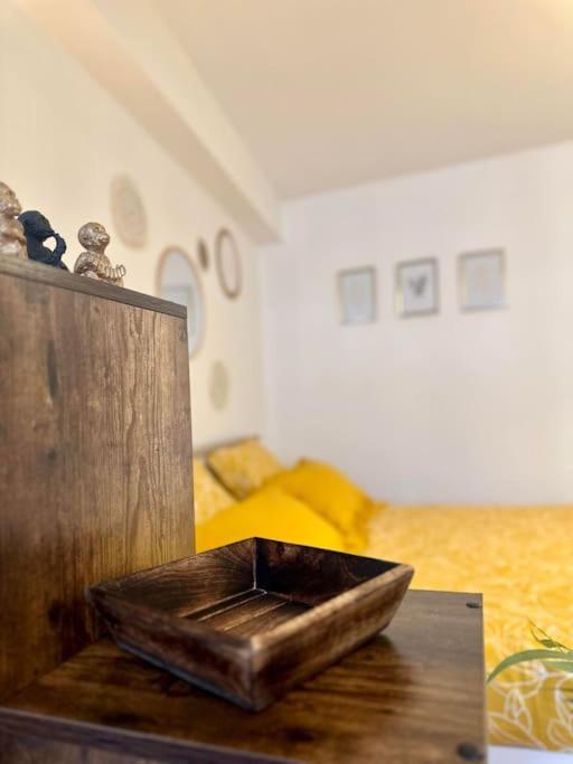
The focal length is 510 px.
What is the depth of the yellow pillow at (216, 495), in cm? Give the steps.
Edges: (197, 456), (199, 524)
Physical size ≈ 26.0 cm
Size in pixels = √((199 − 197)² + (524 − 456)²) = 68 px
Distance = focal length × physical size ÷ size in pixels = 510 × 26.0 ÷ 68 = 195.0 cm
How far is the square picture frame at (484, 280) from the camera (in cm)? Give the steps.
Edges: (481, 250), (481, 311)
Physical size ≈ 36.2 cm
Size in pixels = 311 − 250 = 61 px
Distance = focal length × physical size ÷ size in pixels = 510 × 36.2 ÷ 61 = 302.7 cm
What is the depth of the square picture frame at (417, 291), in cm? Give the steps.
Edges: (417, 259), (417, 316)
Physical size ≈ 35.9 cm
Size in pixels = 316 − 259 = 57 px
Distance = focal length × physical size ÷ size in pixels = 510 × 35.9 ÷ 57 = 321.2 cm
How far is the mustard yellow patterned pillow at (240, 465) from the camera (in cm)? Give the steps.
Edges: (215, 447), (253, 493)
Physical size ≈ 27.2 cm
Size in pixels = √((253 − 215)² + (493 − 447)²) = 60 px
Distance = focal length × physical size ÷ size in pixels = 510 × 27.2 ÷ 60 = 231.2 cm
